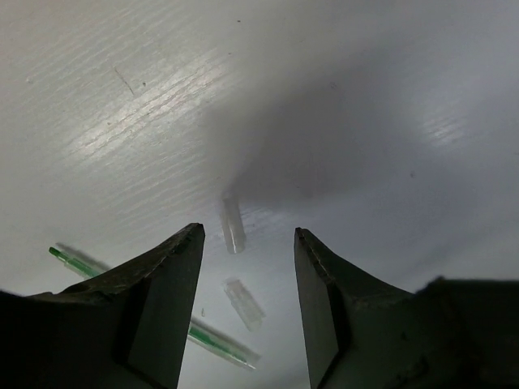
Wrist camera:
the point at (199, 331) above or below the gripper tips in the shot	below
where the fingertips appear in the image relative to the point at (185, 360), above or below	above
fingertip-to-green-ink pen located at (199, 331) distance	93 mm
